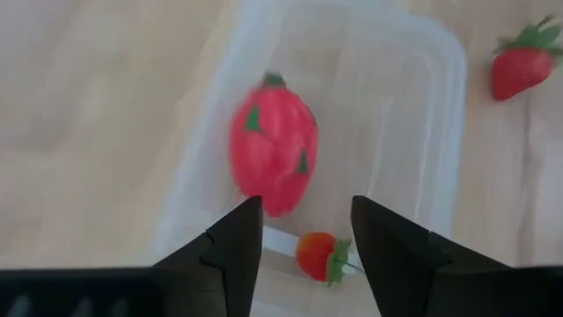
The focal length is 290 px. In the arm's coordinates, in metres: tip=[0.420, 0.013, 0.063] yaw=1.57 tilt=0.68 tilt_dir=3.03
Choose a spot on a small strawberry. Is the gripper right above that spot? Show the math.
Small strawberry: at (318, 255)
Spot straight below the gripper: (291, 226)
Error right in the picture ≈ 0.013 m
Error up in the picture ≈ -0.017 m
Picture right, in the arm's axes = (cos(yaw), sin(yaw)) = (cos(1.57), sin(1.57)) = (0.001, 1.000)
Picture up, in the arm's axes = (-sin(yaw), cos(yaw)) = (-1.000, 0.001)
Move = error right · picture right + error up · picture up = 0.013 · (0.001, 1.000) + (-0.017) · (-1.000, 0.001) = (0.017, 0.013) m
Target = tip + move = (0.420, 0.013) + (0.017, 0.013) = (0.437, 0.026) m
Distance to move = √(0.017² + 0.013²) = 0.021 m
Lined up (within 0.02 m)? 0.021 ≥ 0.02, so no
